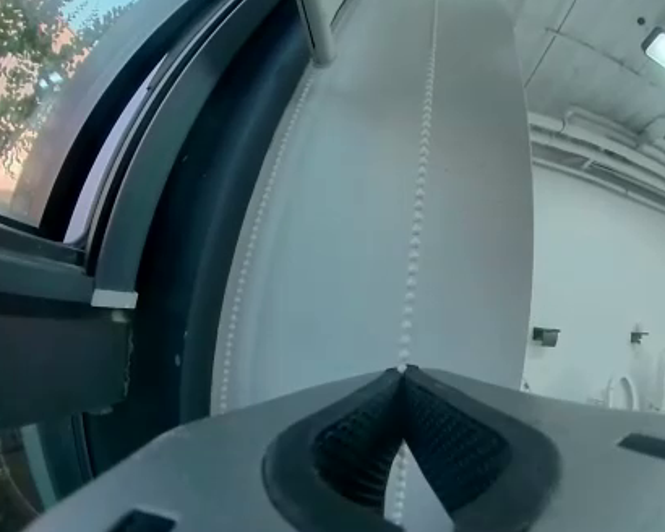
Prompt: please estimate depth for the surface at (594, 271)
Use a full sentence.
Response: The depth at the surface at (594, 271) is 125.0 centimetres.

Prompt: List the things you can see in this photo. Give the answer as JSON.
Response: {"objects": ["gripper", "beaded chain", "window", "window frame", "roller shade", "wall", "ceiling", "ceiling light", "tree"]}

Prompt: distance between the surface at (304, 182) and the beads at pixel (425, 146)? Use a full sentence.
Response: The beads at pixel (425, 146) lie at a distance from the surface at (304, 182) of about 10.1 centimetres.

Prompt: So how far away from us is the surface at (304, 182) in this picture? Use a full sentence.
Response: Seen from the camera, the surface at (304, 182) lies at a depth of 18.9 centimetres.

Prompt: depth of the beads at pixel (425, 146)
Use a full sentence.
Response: The camera sees the beads at pixel (425, 146) at a depth of 17.0 centimetres.

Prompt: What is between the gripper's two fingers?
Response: a white beaded chain

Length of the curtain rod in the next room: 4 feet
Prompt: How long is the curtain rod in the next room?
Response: 4 feet

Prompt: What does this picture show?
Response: A gripper is closed around a white beaded chain hanging in front of a pale shade, beside a dark-framed window.

